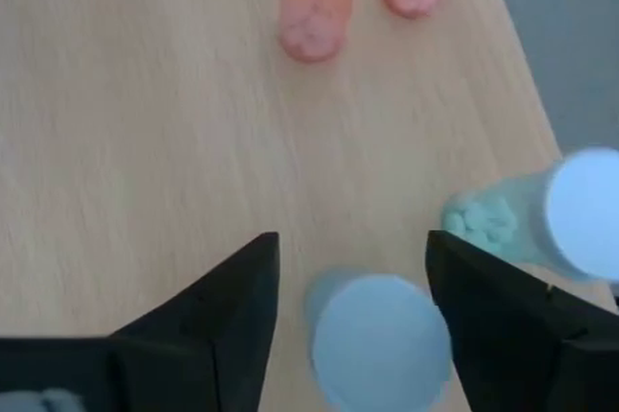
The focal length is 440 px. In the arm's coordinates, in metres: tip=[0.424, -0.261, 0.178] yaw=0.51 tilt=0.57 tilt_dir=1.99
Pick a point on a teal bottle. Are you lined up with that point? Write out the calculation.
Teal bottle: pixel (378, 341)
Going straight down, the gripper lands at: (335, 252)
Offset right in the image ≈ 0.000 m
Offset up in the image ≈ -0.017 m
Image right, in the arm's axes = (cos(yaw), sin(yaw)) = (cos(0.51), sin(0.51)) = (0.873, 0.488)
Image up, in the arm's axes = (-sin(yaw), cos(yaw)) = (-0.488, 0.873)
Move = offset right × image right + offset up × image up = 0.000 × (0.873, 0.488) + (-0.017) × (-0.488, 0.873) = (0.008, -0.015) m
Goal = tip + move = (0.424, -0.261) + (0.008, -0.015) = (0.432, -0.276) m
Length of the move = √(0.008² + (-0.015)²) = 0.017 m
Lined up (within 0.02 m)? 0.017 < 0.02, so yes
